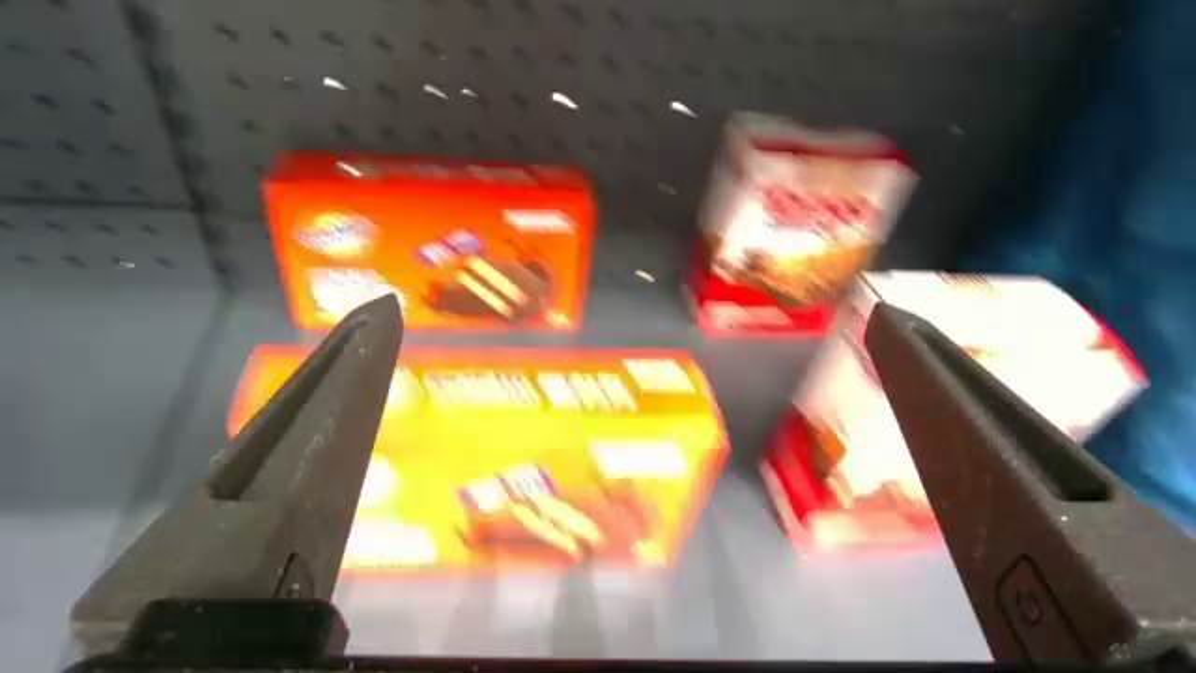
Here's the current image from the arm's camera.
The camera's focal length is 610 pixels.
the orange wafer box seen at (462, 234) is the destination; in depth from the camera, the orange chocolate box seen at (546, 464) goes farther
Looking at the image, the orange wafer box seen at (462, 234) is positioned relative to the orange chocolate box seen at (546, 464) in this vertical direction: up.
